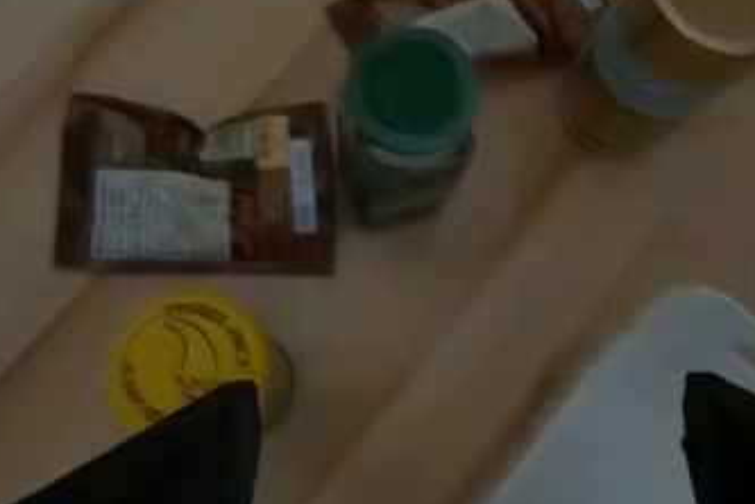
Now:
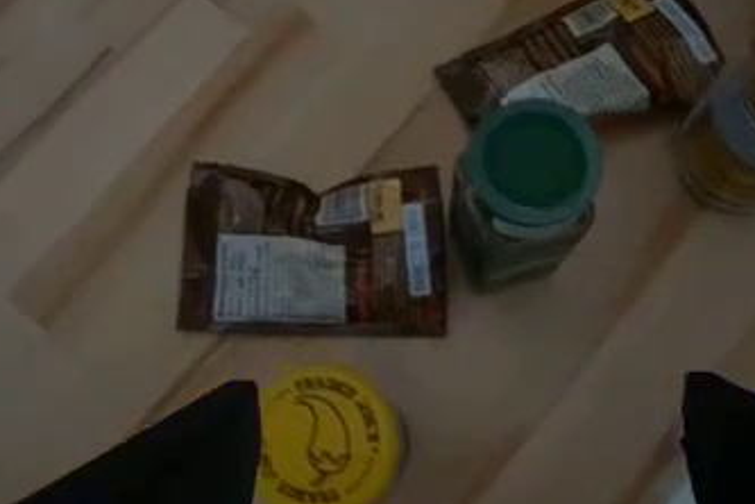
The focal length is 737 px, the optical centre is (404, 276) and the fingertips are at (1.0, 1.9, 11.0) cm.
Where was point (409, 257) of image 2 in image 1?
[295, 194]
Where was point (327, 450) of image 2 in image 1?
[196, 375]
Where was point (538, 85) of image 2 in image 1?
[428, 25]
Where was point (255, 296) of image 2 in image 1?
[135, 233]
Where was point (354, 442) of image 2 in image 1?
[223, 366]
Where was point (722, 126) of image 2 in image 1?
[602, 67]
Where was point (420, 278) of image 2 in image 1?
[306, 215]
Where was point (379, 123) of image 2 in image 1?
[268, 60]
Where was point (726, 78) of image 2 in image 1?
[607, 20]
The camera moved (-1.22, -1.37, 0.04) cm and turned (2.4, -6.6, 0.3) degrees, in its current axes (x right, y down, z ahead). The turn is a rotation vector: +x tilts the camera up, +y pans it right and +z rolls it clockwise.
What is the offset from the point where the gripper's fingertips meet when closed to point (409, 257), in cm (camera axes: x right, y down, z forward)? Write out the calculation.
In image 1: (295, 194)
Lens distortion: small
With the camera's turn undone = (295, 194) rotated by (-2.4, 6.6, -0.3) degrees = (381, 226)
Shift in y = 226 - 257 = -31 px
Pixels from centre = 226 - 276 = -50 px
Depth = (focal length × move down - pixels from centre × move ahead) / shift = (737 × (-1.37) - (-50) × 0.04) / (-31) = (-1009.69 - (-2)) / (-31) = -1007.69 / (-31) = 32.5 cm
Right of the camera = (x - centre x) × depth / focal length = (409 - 404) × 32.5 / 737 = 0.2 cm
Down from the camera = (y - centre y) × depth / focal length = (257 - 276) × 32.5 / 737 = -0.8 cm
Offset = (right, down, depth) - fingertips = (0.2, -0.8, 32.5) - (1.0, 1.9, 11.0) = (-0.8, -2.7, 21.5) cm
If I closed now, would that point be between the fingertips? no
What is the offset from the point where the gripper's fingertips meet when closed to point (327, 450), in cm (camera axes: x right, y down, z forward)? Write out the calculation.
In image 1: (196, 375)
Lens distortion: small
With the camera's turn undone = (196, 375) rotated by (-2.4, 6.6, -0.3) degrees = (285, 405)
Shift in y = 405 - 450 = -45 px
Pixels from centre = 405 - 276 = 129 px
Depth = (focal length × move down - pixels from centre × move ahead) / shift = (737 × (-1.37) - 129 × 0.04) / (-45) = (-1009.69 - 5.16) / (-45) = -1014.85 / (-45) = 22.6 cm
Right of the camera = (x - centre x) × depth / focal length = (327 - 404) × 22.6 / 737 = -2.4 cm
Down from the camera = (y - centre y) × depth / focal length = (450 - 276) × 22.6 / 737 = 5.3 cm
Offset = (right, down, depth) - fingertips = (-2.4, 5.3, 22.6) - (1.0, 1.9, 11.0) = (-3.4, 3.4, 11.6) cm
If I closed now, would that point be between the fingertips? no
